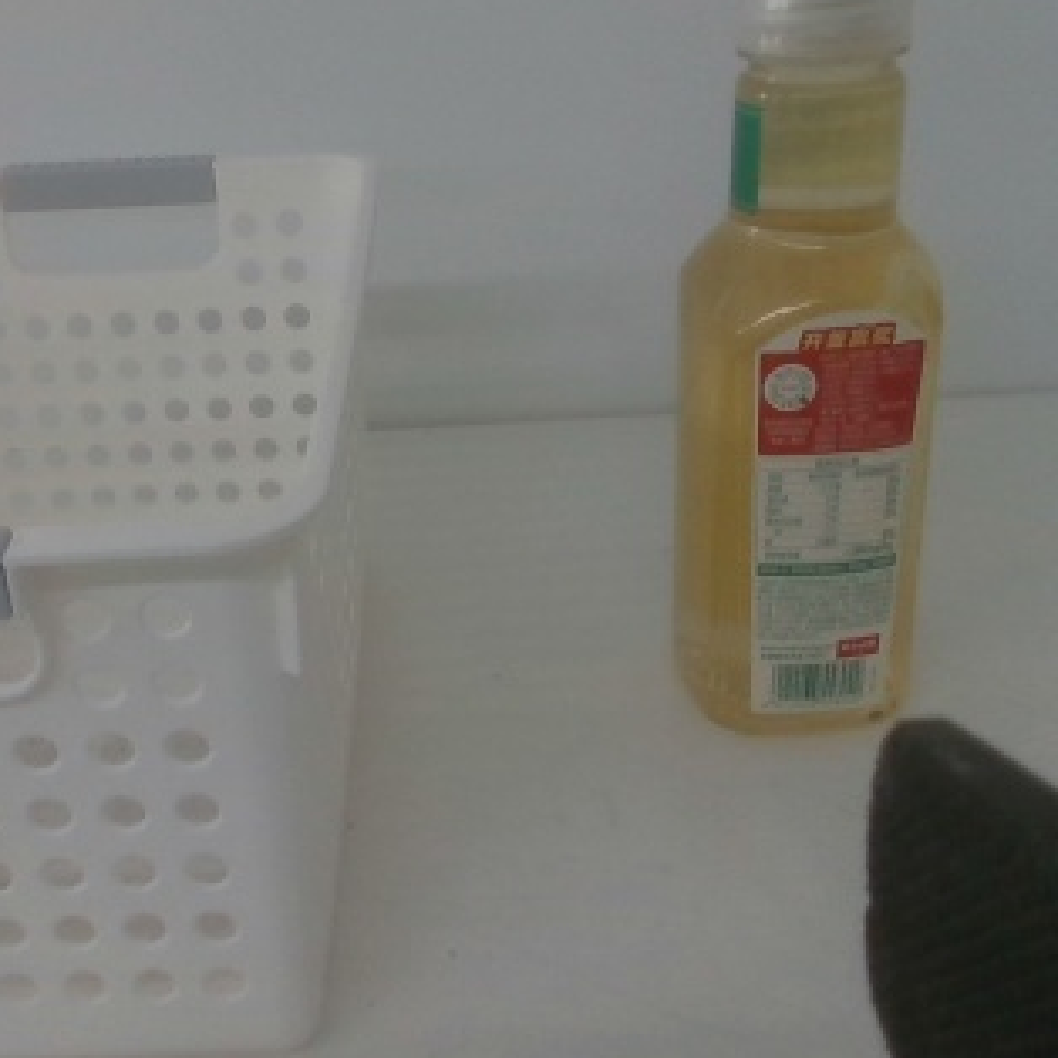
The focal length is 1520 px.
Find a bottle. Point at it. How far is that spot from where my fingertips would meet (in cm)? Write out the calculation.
Where the fingertips would meet: at (407, 853), depth ≈ 11.9 cm
Bottle: at (810, 288), depth ≈ 36.6 cm
Ahead = object depth - fingertip depth = 36.6 - 11.9 = 24.7 cm
Right of the fingertips ≈ 10.5 cm
Down from the fingertips ≈ -7.1 cm
Total distance = √(ahead² + right² + down²) = √(24.7² + 10.5² + (-7.1)²) = 27.8 cm
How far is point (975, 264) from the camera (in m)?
0.62
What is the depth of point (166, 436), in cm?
54.1
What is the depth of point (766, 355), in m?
0.37
